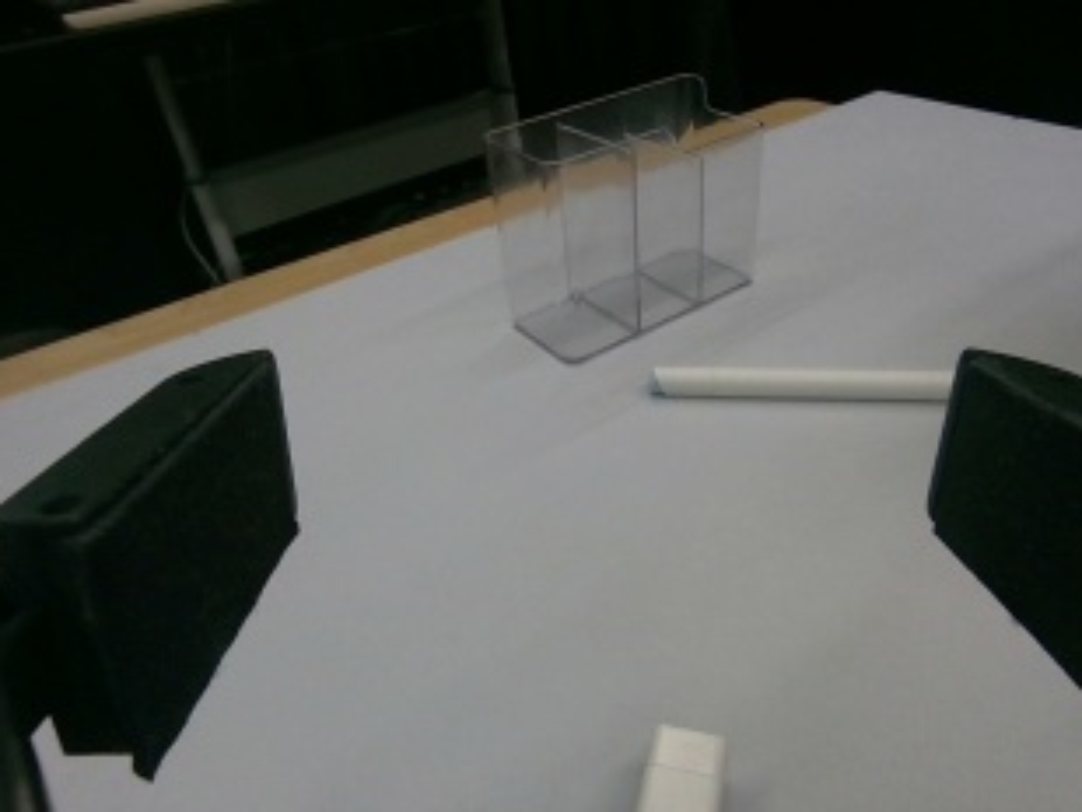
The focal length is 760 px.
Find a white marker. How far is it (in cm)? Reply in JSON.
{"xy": [681, 796], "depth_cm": 18.3}
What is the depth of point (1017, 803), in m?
0.192
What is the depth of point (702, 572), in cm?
26.4
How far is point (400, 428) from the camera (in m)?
0.349
